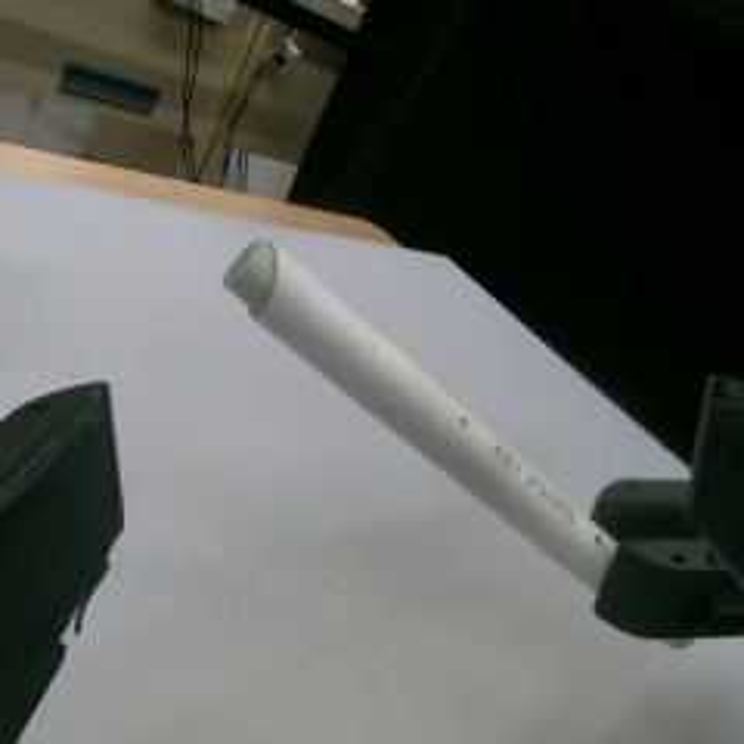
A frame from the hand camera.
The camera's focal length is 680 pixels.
- How wide does the hand have to open to take the white pen in cm?
= 1.2
